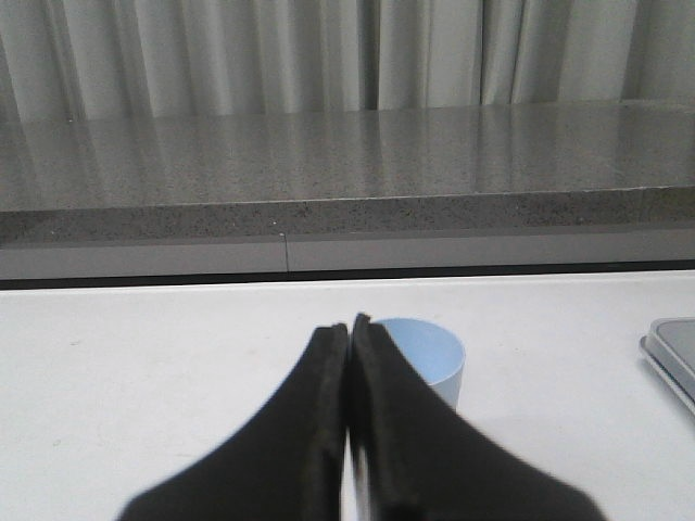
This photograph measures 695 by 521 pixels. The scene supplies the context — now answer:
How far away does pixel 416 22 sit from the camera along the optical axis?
1.094 metres

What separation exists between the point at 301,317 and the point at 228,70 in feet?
2.489

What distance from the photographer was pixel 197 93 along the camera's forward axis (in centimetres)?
116.6

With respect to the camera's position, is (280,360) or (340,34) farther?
(340,34)

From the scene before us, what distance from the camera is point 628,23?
1.065 meters

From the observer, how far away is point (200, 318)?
534 millimetres

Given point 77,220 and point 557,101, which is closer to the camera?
point 77,220

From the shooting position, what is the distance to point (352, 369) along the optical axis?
0.112 m

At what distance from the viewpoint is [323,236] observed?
583 millimetres

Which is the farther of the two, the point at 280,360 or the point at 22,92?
the point at 22,92

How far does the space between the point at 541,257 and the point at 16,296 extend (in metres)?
0.582

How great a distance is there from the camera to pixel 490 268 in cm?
59.5

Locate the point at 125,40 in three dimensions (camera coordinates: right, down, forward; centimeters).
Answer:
(-46.9, -41.2, 112.9)

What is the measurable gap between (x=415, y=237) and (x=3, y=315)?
44.0 centimetres

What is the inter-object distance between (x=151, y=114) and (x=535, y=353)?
996mm

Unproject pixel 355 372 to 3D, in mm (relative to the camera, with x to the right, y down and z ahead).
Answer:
(1, 28, 109)

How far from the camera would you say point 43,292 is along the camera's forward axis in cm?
60.4
